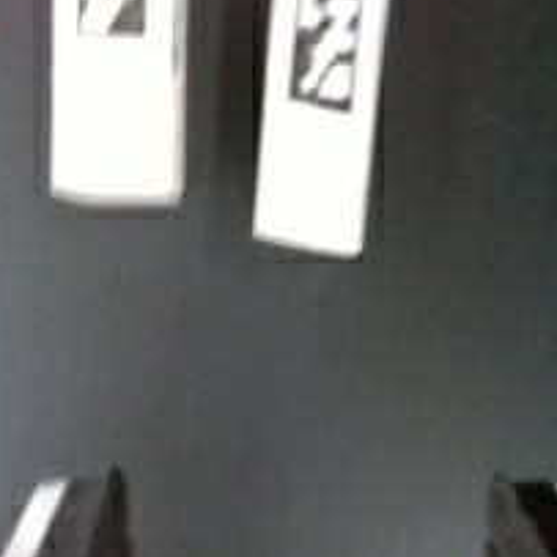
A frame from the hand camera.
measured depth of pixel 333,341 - 0.16 m
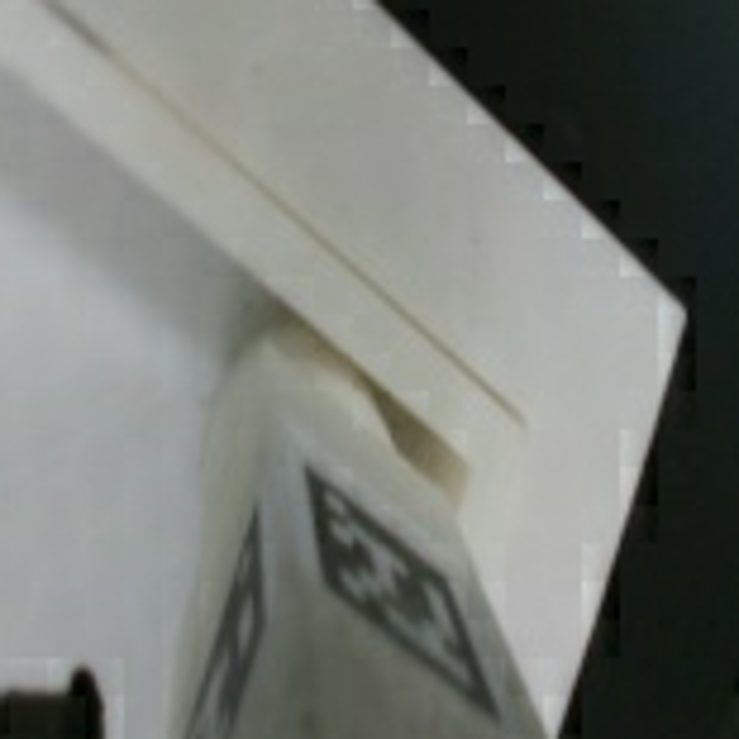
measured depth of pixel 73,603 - 0.13 m
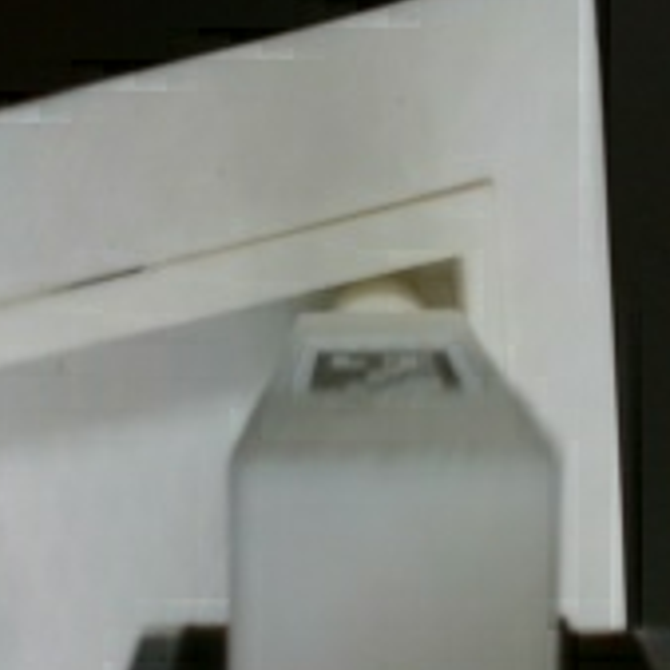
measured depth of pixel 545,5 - 0.11 m
